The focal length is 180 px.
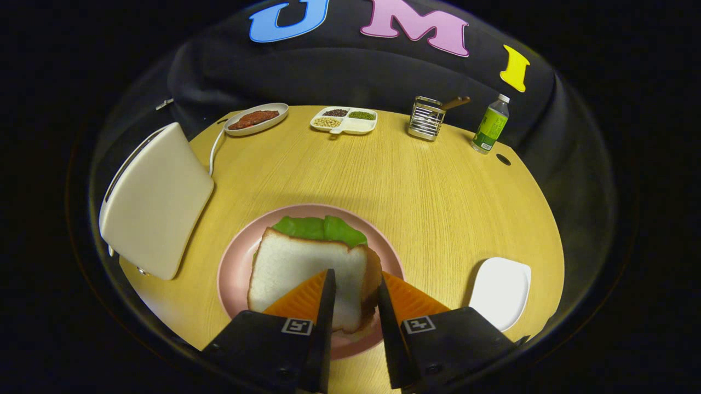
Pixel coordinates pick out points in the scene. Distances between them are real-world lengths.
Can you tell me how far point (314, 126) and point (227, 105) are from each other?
0.550m

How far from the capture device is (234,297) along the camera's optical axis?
0.133 meters

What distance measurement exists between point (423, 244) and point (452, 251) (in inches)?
1.75

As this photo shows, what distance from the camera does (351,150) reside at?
0.338 metres

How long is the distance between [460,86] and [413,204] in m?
0.537

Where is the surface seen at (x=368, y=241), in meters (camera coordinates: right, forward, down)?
(0.015, 0.199, 0.048)

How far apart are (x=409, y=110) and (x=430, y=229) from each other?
50.4 cm

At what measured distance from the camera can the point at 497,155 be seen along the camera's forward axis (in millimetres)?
401

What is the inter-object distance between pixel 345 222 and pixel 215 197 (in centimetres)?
24.1

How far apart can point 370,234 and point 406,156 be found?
8.65 inches

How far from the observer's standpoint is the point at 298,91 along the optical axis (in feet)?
1.584

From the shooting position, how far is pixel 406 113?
1.735 feet

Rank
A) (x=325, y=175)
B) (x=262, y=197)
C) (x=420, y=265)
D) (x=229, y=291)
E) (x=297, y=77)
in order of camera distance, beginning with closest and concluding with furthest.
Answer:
(x=229, y=291) < (x=420, y=265) < (x=262, y=197) < (x=325, y=175) < (x=297, y=77)

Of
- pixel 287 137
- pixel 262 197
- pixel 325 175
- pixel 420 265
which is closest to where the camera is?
pixel 420 265

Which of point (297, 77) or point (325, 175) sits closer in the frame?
point (325, 175)

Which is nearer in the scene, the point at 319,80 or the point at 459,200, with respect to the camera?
the point at 459,200

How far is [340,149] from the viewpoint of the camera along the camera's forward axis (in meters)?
0.339

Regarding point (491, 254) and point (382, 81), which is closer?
point (491, 254)

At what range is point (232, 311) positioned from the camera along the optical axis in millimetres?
118

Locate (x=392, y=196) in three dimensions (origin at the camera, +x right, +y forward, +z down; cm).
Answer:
(5.6, 26.8, -1.4)

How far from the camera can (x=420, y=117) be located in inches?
13.82

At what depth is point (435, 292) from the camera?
17.4 centimetres

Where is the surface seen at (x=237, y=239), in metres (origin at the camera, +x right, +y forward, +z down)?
(-0.136, 0.173, 0.048)
